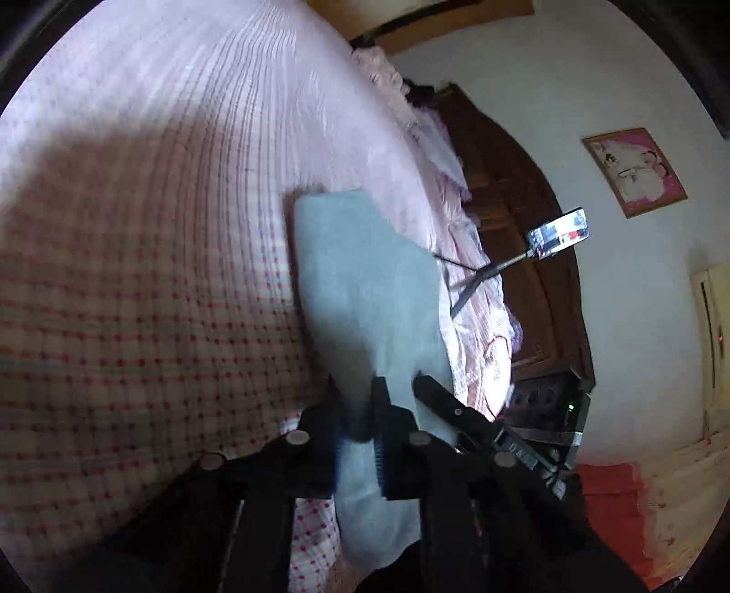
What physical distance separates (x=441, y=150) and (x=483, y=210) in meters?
0.41

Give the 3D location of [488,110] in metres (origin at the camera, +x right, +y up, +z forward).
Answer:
(0.959, 1.412, 1.449)

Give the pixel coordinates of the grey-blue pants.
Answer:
(361, 283)

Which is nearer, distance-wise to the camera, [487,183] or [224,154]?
[224,154]

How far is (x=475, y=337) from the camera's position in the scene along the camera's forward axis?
0.73 meters

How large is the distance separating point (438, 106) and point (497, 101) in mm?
457

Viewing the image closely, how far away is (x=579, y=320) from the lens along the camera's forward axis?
3.659 feet

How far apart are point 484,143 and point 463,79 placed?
0.83 meters

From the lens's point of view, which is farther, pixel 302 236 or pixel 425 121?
pixel 425 121

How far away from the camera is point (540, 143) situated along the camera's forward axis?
4.161 feet

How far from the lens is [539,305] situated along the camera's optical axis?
1189 mm

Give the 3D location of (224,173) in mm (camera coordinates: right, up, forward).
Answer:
(-78, 83, 144)

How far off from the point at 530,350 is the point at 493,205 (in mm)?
790

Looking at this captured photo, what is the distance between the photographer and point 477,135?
142.1cm

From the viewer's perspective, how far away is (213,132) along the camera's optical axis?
0.462 ft

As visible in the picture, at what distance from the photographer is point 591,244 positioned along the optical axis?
1200mm

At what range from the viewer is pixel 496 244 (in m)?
1.30
